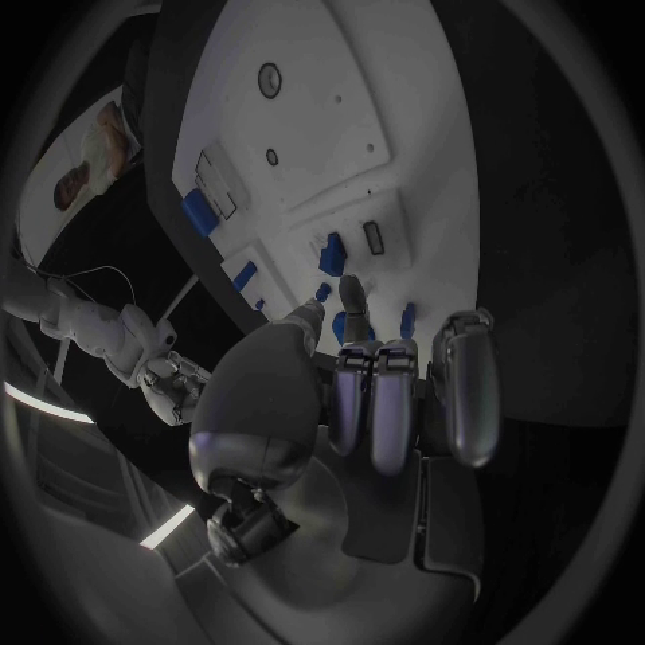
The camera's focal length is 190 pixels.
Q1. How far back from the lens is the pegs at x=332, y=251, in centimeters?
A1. 14.3 centimeters.

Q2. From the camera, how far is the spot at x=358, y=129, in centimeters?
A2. 8.3 centimeters.

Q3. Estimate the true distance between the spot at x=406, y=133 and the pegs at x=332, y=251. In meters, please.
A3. 0.087 meters.

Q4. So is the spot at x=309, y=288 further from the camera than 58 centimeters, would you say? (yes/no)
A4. No.

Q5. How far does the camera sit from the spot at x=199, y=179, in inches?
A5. 6.7 inches.

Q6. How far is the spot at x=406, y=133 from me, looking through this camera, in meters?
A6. 0.077 meters.

